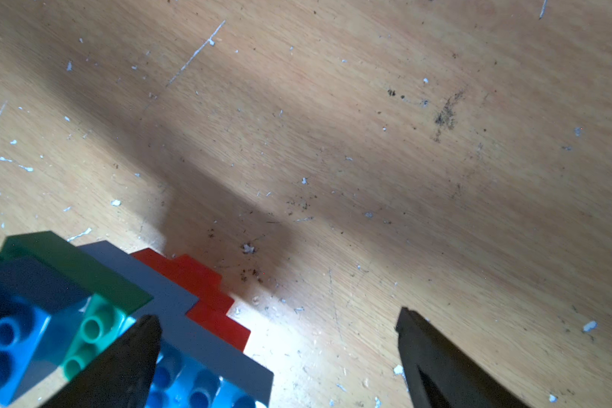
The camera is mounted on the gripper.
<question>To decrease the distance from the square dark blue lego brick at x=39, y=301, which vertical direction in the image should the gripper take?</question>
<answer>up</answer>
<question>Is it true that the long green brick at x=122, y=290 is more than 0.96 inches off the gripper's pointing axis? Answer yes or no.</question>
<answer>yes</answer>
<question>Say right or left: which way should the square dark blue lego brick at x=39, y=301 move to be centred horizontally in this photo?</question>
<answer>right</answer>
